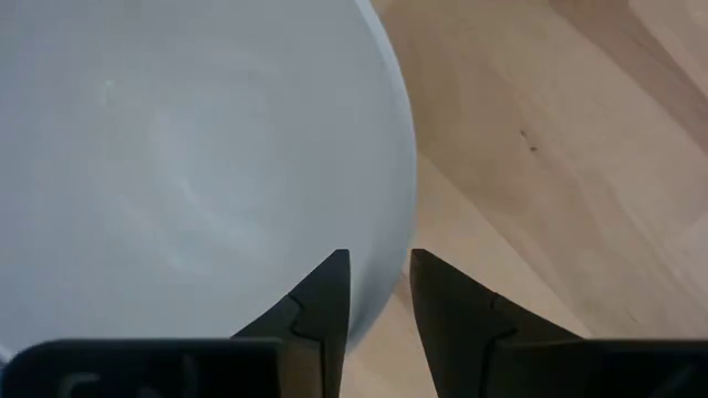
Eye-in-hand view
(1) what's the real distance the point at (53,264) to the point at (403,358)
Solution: 16.1 cm
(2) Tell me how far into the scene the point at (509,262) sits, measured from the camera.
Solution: 16.0 cm
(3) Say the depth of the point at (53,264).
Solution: 14.9 cm
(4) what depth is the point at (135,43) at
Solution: 15.3 cm
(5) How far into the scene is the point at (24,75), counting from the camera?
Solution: 15.2 cm
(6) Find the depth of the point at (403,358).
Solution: 17.5 cm
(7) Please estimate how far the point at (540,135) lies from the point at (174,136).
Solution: 15.9 cm
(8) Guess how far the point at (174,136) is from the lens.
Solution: 16.2 cm
